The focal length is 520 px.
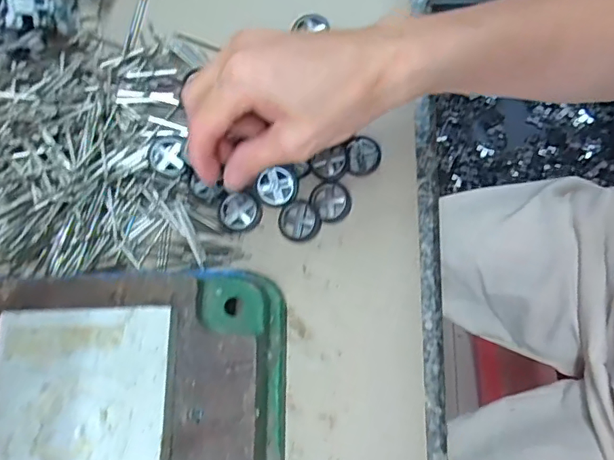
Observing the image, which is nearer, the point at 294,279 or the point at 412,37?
the point at 412,37

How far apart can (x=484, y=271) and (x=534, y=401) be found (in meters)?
0.144

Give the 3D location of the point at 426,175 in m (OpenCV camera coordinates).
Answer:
(0.080, -0.036, 0.342)

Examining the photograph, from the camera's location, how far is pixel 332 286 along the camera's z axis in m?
0.328

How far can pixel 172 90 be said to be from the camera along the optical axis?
38.0 centimetres

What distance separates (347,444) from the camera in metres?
0.297

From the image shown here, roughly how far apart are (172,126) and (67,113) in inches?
2.85

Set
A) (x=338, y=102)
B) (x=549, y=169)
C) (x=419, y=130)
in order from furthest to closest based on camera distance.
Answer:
(x=549, y=169) > (x=419, y=130) > (x=338, y=102)

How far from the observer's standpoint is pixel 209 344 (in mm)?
287

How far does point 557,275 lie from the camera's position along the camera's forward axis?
0.461 metres

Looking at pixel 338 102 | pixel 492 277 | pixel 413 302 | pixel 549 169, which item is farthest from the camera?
pixel 549 169

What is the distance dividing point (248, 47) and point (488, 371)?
697mm

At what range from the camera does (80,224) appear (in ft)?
1.166

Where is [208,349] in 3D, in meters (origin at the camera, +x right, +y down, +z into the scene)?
(-0.053, 0.066, 0.286)

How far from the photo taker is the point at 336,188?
0.341 meters

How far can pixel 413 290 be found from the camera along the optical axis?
1.046 feet

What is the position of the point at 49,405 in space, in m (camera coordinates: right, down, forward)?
(-0.131, 0.091, 0.278)

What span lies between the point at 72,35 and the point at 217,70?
0.615 feet

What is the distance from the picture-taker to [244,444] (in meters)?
0.267

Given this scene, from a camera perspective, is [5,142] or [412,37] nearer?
[412,37]

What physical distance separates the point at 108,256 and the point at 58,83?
0.428ft

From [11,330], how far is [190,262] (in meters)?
0.102

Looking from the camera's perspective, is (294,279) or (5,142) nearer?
(294,279)
